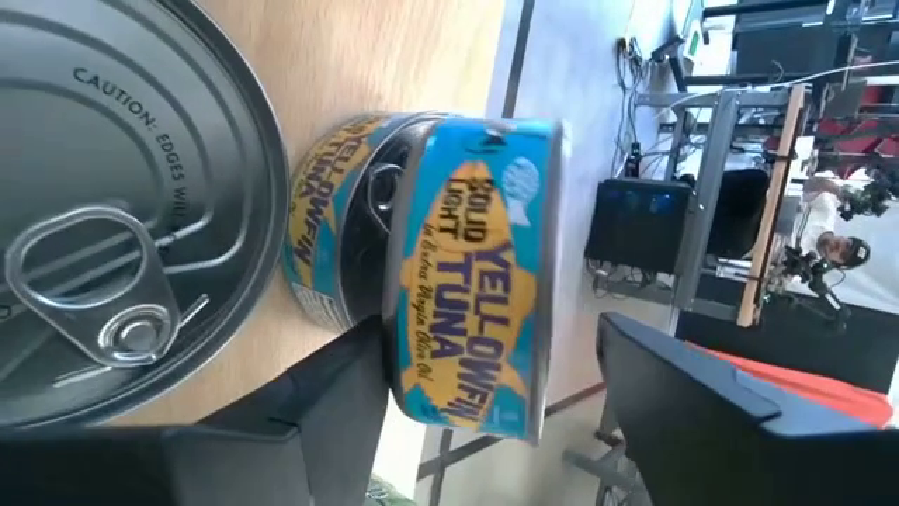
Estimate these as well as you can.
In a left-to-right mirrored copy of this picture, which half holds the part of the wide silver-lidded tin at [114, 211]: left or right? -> right
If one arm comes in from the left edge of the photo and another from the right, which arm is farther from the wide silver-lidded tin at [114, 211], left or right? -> right
